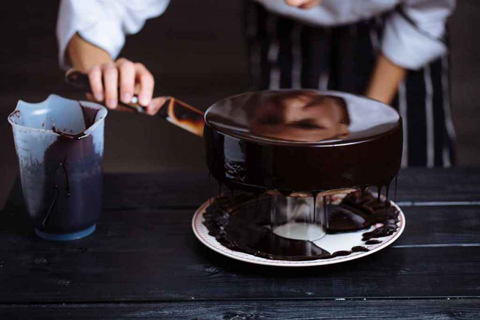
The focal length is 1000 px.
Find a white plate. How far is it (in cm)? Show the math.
Location: (285, 263)
Endpoints: (196, 235), (390, 244)
Size in pixels = sqrt((390 - 196)^2 + (244 - 235)^2) = 194 px
Actual size ≈ 20.2 cm
Distance from the camera = focal length * actual size / size in pixels = 1000 * 20.2 / 194 = 104.1 cm
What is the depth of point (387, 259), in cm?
104.2
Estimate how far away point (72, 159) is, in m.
1.051
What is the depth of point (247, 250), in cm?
102.8
